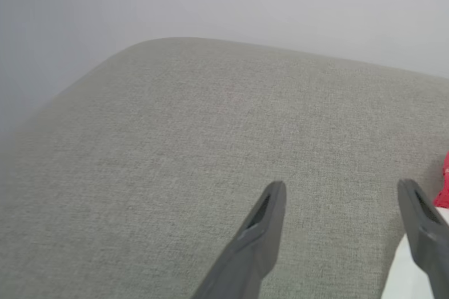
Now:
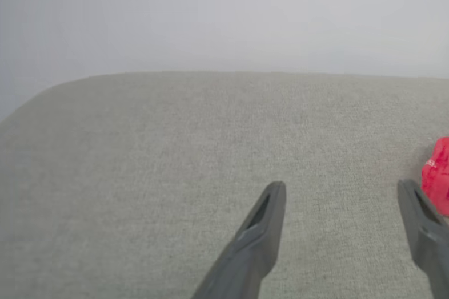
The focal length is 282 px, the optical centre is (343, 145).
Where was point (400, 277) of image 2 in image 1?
out of view
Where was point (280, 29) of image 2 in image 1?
[359, 20]
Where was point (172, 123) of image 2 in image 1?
[257, 88]
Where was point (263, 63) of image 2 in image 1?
[334, 50]
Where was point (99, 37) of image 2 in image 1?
[193, 3]
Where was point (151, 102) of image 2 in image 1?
[238, 66]
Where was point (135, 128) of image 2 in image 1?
[224, 86]
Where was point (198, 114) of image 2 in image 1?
[281, 84]
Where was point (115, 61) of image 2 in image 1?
[202, 27]
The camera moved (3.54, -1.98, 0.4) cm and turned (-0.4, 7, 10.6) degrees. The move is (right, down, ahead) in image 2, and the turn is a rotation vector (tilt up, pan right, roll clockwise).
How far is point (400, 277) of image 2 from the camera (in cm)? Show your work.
In image 1: out of view, so can't triangulate
Depth: about 18.4 cm
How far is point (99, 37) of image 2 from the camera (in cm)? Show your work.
In image 1: (193, 3)
Lens distortion: too large to triangulate
Depth: about 44.0 cm
